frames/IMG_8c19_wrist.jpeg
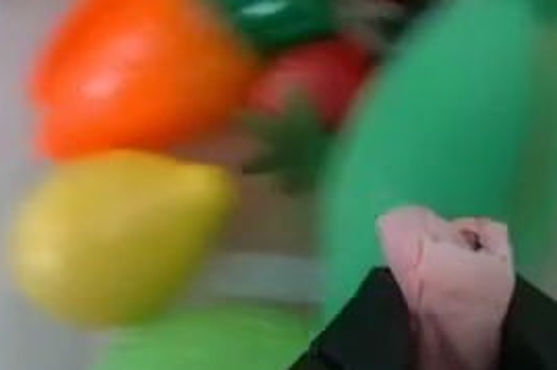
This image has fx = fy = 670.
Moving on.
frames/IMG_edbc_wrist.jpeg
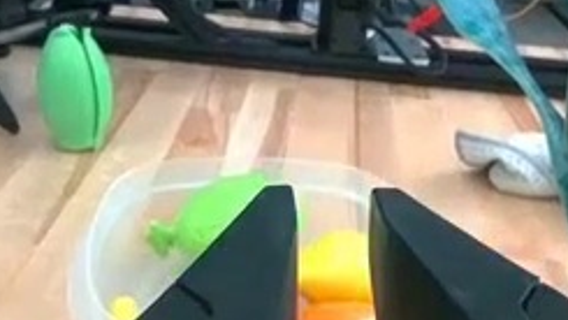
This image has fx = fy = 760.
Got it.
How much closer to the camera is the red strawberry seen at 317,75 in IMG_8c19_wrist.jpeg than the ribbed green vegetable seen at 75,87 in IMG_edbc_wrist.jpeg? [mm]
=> 327 mm
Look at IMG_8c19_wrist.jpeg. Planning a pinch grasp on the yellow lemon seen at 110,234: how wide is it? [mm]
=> 56 mm
